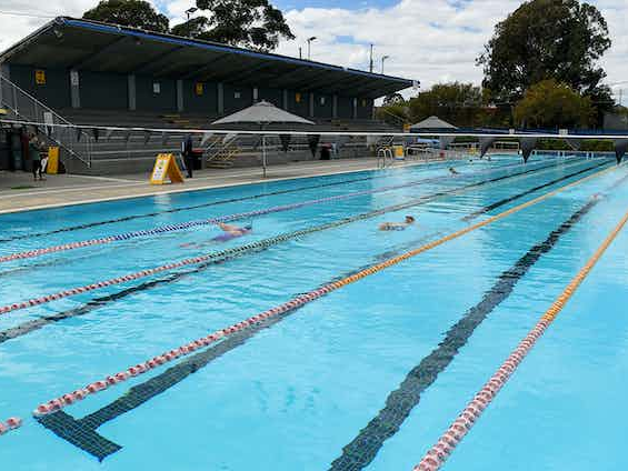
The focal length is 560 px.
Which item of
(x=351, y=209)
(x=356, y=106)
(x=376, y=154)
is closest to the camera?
(x=351, y=209)

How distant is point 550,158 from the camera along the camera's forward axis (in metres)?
31.6

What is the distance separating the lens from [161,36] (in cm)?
2028

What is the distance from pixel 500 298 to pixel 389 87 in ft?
110

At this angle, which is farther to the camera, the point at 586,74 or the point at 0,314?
the point at 586,74

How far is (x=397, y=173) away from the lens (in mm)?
19893

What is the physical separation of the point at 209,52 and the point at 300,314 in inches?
790

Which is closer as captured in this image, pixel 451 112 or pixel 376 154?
pixel 376 154

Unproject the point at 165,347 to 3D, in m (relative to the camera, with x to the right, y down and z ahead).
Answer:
(-1.06, 0.80, 4.01)

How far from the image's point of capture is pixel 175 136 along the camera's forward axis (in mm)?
21979

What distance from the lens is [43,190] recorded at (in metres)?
12.7

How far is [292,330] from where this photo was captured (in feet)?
14.4

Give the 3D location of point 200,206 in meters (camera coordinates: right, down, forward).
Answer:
(-2.28, -0.59, 11.29)

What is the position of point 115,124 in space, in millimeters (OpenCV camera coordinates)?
(-7292, -4053, 20540)

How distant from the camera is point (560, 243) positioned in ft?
25.6

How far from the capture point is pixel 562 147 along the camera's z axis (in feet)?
120

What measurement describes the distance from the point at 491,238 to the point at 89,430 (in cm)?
657

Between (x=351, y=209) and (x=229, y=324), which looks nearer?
(x=229, y=324)

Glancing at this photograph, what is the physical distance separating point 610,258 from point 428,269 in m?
2.43

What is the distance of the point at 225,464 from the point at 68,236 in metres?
6.35

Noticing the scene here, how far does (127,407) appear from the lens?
316 cm

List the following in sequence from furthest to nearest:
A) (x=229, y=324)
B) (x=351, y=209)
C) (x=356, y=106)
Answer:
(x=356, y=106)
(x=351, y=209)
(x=229, y=324)

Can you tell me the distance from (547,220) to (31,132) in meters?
15.8
